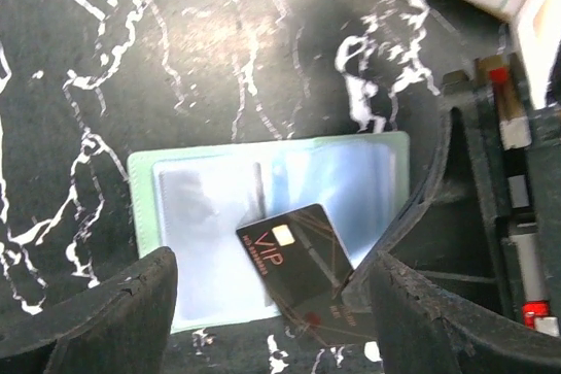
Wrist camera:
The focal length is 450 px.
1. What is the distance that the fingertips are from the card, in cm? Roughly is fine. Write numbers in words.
Nine centimetres
